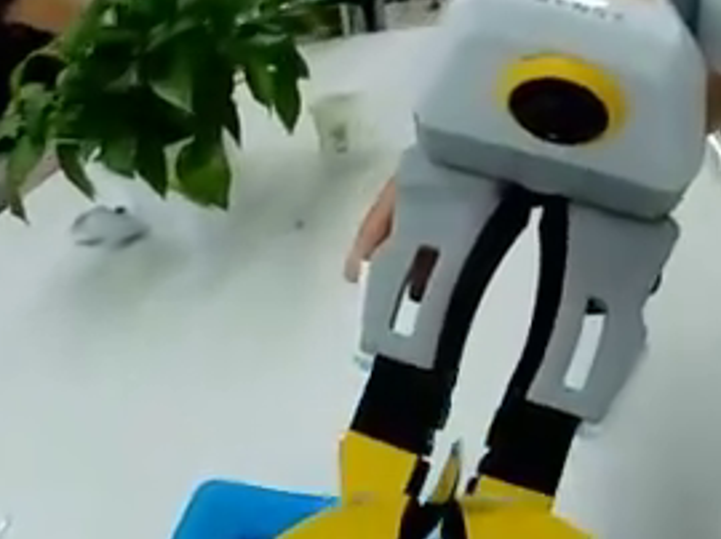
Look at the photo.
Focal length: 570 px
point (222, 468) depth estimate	36.7cm
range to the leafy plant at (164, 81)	46.4cm
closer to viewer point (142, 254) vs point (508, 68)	point (508, 68)
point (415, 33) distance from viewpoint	156.5cm
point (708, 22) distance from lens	10.9cm
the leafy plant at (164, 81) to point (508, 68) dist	42.7cm
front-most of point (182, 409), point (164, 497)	point (164, 497)
